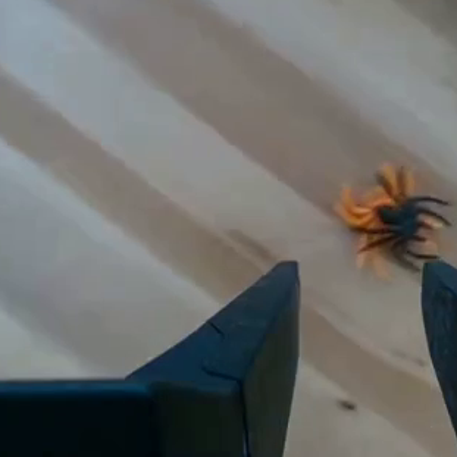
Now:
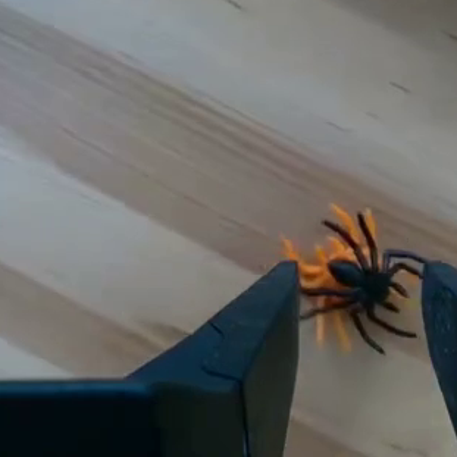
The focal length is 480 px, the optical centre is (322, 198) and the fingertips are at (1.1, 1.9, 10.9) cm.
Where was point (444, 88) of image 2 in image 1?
out of view
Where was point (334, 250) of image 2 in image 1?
[379, 198]
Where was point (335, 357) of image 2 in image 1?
[375, 285]
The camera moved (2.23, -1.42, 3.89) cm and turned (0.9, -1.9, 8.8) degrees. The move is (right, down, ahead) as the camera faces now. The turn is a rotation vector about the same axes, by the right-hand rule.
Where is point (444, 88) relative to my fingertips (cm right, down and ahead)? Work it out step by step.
In image 1: out of view, so can't triangulate
Depth ~ 12.9 cm
Right of the camera = (x - centre x) * depth / focal length = (444 - 322) * 12.9 / 480 = 3.3 cm
Down from the camera = (y - centre y) * depth / focal length = (88 - 198) * 12.9 / 480 = -3.0 cm
Offset = (right, down, depth) - fingertips = (3.3, -3.0, 12.9) - (1.1, 1.9, 10.9) = (2.2, -4.9, 2.0) cm
Between the fingers? no
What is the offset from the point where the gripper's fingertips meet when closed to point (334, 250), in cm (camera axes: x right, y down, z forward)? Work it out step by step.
In image 1: (379, 198)
Lens distortion: small
Without the rotation = (379, 198) rotated by (-0.9, 1.9, -8.8) degrees = (395, 196)
Disparity in x = 395 - 334 = 61 px
Pixels from centre = 395 - 322 = 73 px
Depth = (focal length * move right - pixels from centre * move ahead) / disparity = (480 * 2.23 - 73 * 3.89) / 61 = (1070.4 - 283.97) / 61 = 786.43 / 61 = 12.9 cm
Right of the camera = (x - centre x) * depth / focal length = (334 - 322) * 12.9 / 480 = 0.3 cm
Down from the camera = (y - centre y) * depth / focal length = (250 - 198) * 12.9 / 480 = 1.4 cm
Offset = (right, down, depth) - fingertips = (0.3, 1.4, 12.9) - (1.1, 1.9, 10.9) = (-0.8, -0.5, 2.0) cm
Between the fingers? no
